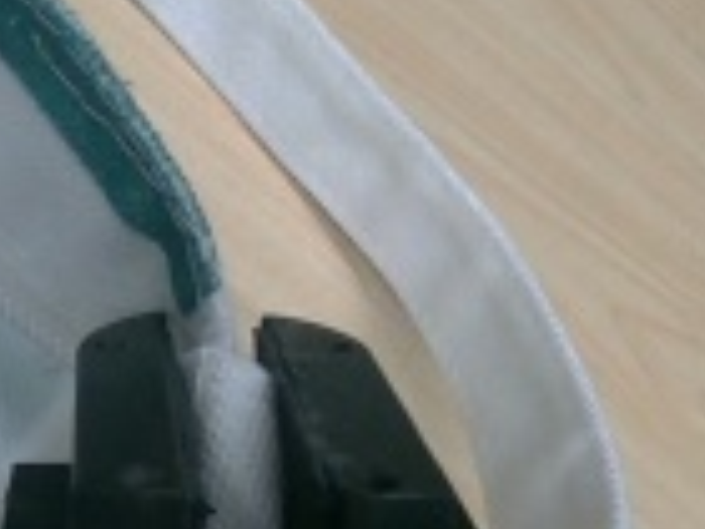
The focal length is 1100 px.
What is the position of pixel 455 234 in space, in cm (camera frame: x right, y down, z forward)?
(1.9, -0.6, 22.5)

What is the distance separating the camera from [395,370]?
0.722 feet

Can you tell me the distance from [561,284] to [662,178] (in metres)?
0.04

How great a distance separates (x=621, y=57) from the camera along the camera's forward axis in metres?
0.28

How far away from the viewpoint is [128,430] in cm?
8.4

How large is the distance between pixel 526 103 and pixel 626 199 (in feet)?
0.10

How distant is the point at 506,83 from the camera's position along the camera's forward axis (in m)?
0.26

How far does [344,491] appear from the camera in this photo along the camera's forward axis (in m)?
0.08

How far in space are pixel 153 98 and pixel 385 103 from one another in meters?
0.05

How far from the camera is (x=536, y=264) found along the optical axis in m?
0.24

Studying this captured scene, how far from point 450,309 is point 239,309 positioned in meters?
0.04

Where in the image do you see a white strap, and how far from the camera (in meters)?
(314, 88), 0.225 meters

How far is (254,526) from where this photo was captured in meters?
0.09

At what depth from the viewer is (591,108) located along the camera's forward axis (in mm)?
265

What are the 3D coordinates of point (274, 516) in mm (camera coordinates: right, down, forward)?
(-7, 21, 89)
